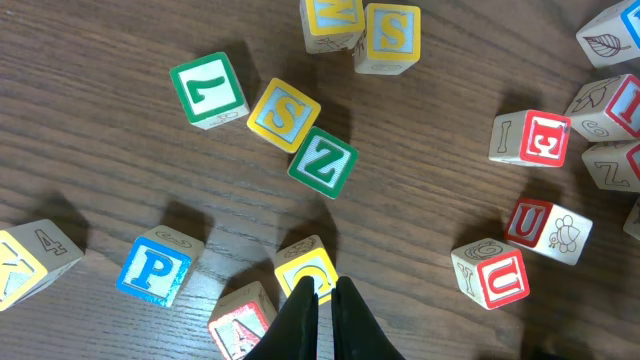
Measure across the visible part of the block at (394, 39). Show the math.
Actual size ~ 3.3 cm
Edge pixels: (360, 38), (420, 41)
Size in pixels = sqrt((420 - 360)**2 + (41 - 38)**2) = 60 px
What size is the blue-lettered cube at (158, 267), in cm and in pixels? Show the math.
Actual size ~ 3.9 cm
Edge pixels: (144, 299), (175, 230)
Size in pixels = sqrt((175 - 144)**2 + (299 - 230)**2) = 76 px
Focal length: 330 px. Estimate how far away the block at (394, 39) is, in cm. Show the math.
Depth = focal length * actual size / size in pixels = 330 * 3.3 / 60 = 18.1 cm
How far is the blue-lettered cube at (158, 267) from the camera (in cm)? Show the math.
Depth = focal length * actual size / size in pixels = 330 * 3.9 / 76 = 16.9 cm
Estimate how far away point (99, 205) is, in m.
0.190
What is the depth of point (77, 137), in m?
0.186
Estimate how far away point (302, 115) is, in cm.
17.2
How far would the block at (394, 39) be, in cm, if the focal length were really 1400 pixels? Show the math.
Depth = focal length * actual size / size in pixels = 1400 * 3.3 / 60 = 77.0 cm
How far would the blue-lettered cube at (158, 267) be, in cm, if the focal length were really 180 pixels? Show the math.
Depth = focal length * actual size / size in pixels = 180 * 3.9 / 76 = 9.2 cm
